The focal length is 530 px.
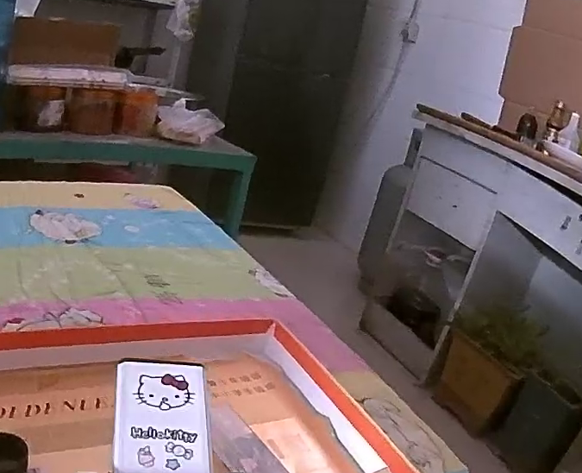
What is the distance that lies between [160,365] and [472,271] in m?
1.40

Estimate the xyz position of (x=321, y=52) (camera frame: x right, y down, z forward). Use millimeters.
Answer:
(163, -807, 2233)

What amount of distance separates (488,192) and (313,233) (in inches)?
52.36

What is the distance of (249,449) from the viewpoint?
28.9cm

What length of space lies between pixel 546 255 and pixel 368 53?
133.9 centimetres

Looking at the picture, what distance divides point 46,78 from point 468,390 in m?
1.30

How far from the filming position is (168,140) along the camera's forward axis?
3.786 feet

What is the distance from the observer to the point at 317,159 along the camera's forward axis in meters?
2.47

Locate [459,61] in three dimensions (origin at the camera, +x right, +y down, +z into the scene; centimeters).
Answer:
(72.7, -74.7, 207.6)

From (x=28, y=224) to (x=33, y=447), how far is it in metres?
0.37

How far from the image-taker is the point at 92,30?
3.484ft

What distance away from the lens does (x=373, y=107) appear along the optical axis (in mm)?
2444

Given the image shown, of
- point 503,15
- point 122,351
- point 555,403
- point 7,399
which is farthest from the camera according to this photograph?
point 503,15

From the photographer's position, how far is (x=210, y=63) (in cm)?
213.4

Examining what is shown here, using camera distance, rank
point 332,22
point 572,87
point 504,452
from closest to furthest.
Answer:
1. point 504,452
2. point 572,87
3. point 332,22

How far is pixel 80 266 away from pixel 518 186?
1.15m

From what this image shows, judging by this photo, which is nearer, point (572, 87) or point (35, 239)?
point (35, 239)

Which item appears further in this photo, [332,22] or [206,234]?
[332,22]

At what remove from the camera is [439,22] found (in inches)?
83.86

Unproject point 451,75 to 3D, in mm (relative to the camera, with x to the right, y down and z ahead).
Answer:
(697, -693, 2113)

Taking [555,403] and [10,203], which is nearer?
[10,203]

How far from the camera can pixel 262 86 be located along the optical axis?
2.16 m

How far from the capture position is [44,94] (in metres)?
0.98
